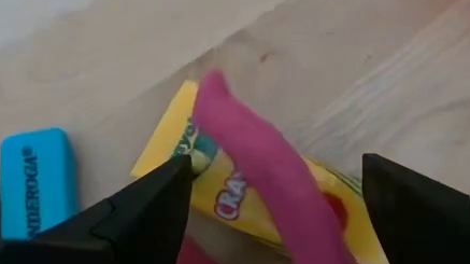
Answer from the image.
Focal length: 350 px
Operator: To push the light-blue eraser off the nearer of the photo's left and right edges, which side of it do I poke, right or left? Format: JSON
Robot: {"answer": "right"}
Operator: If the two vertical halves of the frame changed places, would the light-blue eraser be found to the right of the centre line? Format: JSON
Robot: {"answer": "yes"}
